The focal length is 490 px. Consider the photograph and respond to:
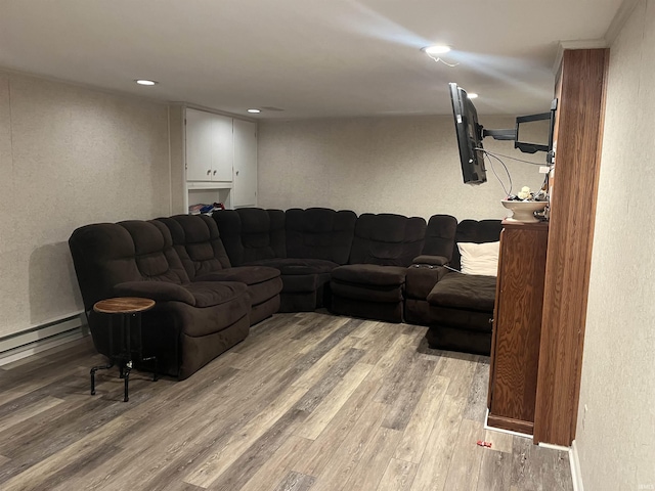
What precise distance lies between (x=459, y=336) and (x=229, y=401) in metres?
1.93

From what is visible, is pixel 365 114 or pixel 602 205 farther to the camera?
pixel 365 114

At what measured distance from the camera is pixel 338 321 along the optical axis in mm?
4906

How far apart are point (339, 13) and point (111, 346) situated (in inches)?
100

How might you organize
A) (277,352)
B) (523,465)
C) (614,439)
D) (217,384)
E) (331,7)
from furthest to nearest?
(277,352) → (217,384) → (523,465) → (331,7) → (614,439)

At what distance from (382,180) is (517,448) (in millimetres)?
3797

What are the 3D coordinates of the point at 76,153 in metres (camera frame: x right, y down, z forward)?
(-2.10, -0.76, 4.11)

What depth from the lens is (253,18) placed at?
88.6 inches

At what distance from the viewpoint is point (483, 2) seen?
2.00 meters

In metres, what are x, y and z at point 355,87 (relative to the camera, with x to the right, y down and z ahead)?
(0.22, -1.26, 3.93)

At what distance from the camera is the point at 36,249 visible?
3812 mm

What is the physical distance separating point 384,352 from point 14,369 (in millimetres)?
2757

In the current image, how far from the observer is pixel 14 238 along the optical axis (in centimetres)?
364

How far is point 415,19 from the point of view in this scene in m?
2.24

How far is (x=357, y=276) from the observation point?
16.1 feet

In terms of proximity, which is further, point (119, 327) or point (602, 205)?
point (119, 327)

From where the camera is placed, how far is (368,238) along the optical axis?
18.4ft

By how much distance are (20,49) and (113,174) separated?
1617 millimetres

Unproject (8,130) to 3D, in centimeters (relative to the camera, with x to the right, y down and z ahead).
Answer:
(-231, -83, 356)

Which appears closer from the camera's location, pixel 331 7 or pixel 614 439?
pixel 614 439

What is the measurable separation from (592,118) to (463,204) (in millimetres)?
3203

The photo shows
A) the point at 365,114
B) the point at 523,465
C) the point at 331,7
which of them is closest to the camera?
the point at 331,7

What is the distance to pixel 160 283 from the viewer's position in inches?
138
